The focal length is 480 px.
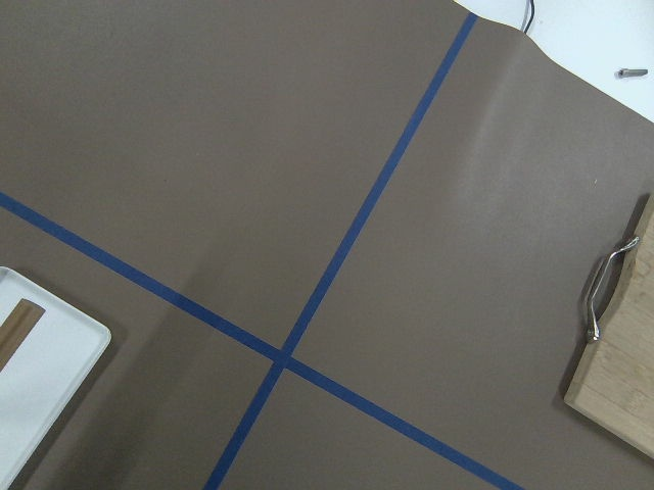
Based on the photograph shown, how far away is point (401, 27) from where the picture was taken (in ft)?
1.551

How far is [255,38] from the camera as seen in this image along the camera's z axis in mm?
446

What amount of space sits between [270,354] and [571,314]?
280 mm

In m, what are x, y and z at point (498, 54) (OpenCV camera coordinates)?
(0.174, -0.197, 0.484)

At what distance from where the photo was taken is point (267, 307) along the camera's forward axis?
15.73 inches

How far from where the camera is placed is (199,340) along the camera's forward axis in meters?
0.386

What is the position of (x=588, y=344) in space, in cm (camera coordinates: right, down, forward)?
(23.8, 8.9, 43.4)

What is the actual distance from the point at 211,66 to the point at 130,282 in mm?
206

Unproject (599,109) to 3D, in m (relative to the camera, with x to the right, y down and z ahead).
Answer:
(0.282, -0.143, 0.491)

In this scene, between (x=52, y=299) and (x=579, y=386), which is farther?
(x=579, y=386)

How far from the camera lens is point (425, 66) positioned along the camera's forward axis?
0.468 meters

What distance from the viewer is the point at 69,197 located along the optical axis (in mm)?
392

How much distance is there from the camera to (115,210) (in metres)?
0.396

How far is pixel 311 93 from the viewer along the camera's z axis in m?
0.444

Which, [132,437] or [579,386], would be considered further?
[579,386]

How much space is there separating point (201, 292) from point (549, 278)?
1.037ft

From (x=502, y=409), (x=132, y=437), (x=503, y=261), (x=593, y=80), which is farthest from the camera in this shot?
(x=593, y=80)

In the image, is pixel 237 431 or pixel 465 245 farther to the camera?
pixel 465 245

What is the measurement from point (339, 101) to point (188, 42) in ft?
0.486

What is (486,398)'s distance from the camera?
0.414 meters

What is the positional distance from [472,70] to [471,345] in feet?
0.887

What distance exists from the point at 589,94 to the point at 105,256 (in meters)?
0.494

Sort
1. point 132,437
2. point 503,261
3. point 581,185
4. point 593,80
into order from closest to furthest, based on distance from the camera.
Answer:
point 132,437, point 503,261, point 581,185, point 593,80
